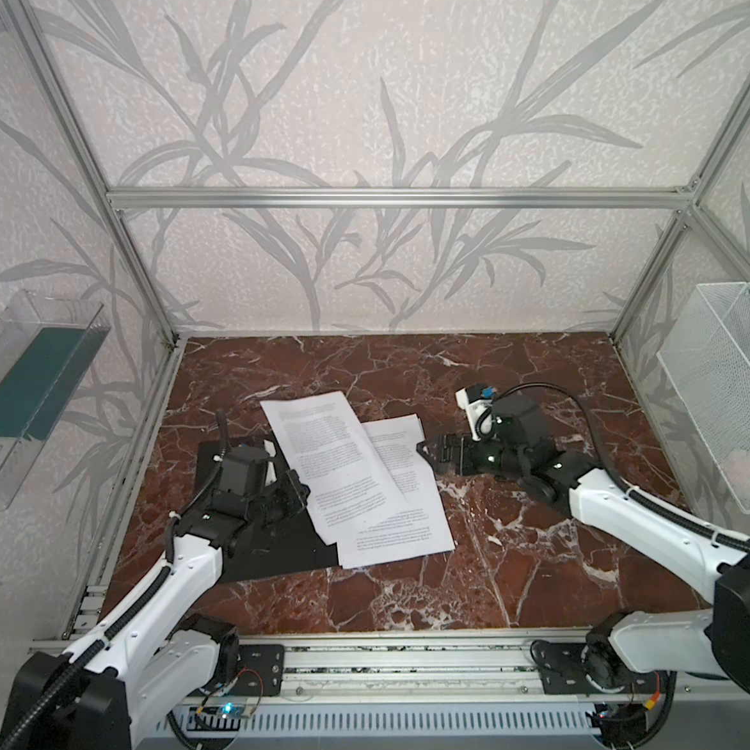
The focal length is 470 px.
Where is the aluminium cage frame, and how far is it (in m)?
(96, 628), 0.455 m
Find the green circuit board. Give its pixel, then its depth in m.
(234, 711), 0.718 m
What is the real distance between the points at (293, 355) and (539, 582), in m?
0.747
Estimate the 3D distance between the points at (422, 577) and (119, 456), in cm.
71.2
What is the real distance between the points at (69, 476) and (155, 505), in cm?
16.3
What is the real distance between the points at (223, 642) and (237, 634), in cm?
4.9
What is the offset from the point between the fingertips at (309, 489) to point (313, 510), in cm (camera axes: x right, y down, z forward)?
1.0, 3.2, -1.8
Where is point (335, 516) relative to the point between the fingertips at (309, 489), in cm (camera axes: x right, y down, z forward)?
4.6, 5.1, 0.9
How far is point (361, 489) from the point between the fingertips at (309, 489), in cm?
11.8
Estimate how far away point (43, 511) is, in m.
0.813
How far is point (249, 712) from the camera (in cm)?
71.4
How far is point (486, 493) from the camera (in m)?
0.960
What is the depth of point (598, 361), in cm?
119.6
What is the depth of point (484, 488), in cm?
96.6
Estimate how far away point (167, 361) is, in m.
1.243
